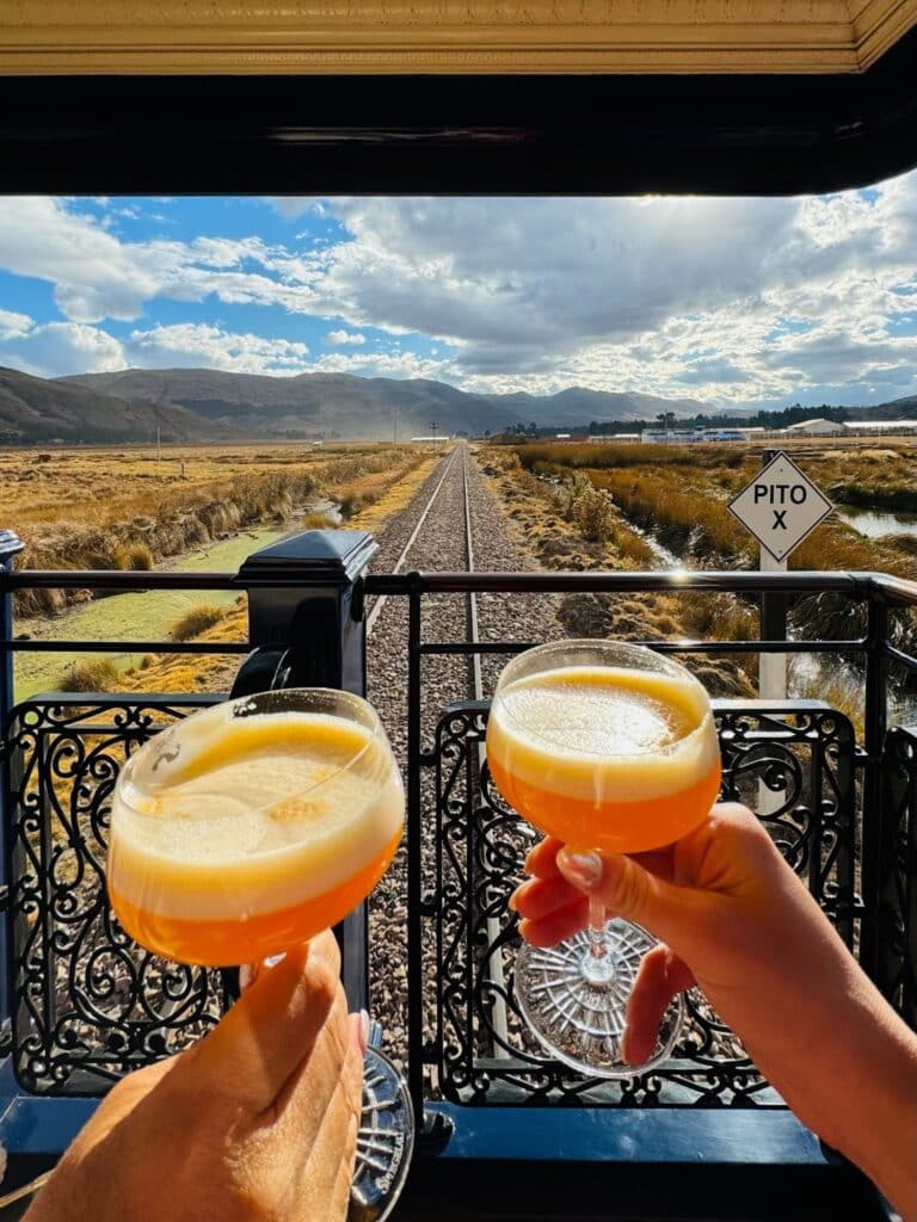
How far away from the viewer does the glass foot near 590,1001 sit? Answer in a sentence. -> From where the picture was taken, the glass foot near 590,1001 is about 39.9 cm away.
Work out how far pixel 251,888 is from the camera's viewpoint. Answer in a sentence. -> From the lens, pixel 251,888 is about 23.1 cm away.
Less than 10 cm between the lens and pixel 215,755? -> no
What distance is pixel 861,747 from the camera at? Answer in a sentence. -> The z-distance from the camera to pixel 861,747 is 49.3 cm.
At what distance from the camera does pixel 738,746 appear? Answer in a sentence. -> The z-distance from the camera to pixel 738,746 is 48.3 cm.
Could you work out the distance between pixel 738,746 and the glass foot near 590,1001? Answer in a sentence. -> Measured point to point, pixel 738,746 and the glass foot near 590,1001 are 16.4 cm apart.
